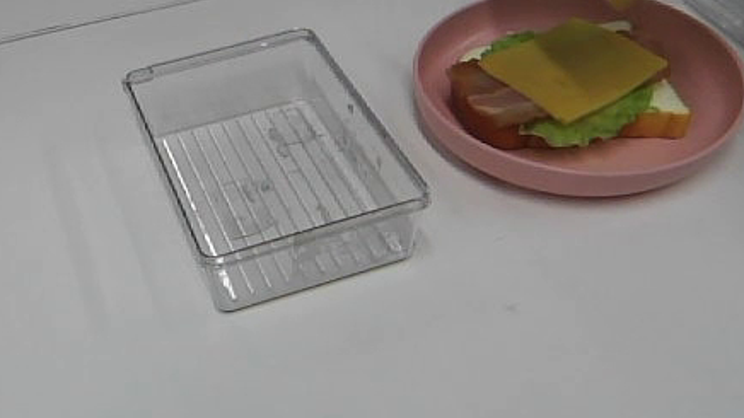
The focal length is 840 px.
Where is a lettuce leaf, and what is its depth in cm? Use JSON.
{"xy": [604, 123], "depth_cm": 52.5}
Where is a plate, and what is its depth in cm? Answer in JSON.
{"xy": [710, 81], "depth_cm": 55.9}
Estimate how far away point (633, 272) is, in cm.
47.8
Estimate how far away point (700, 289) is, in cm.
46.7
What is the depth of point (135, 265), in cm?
50.4
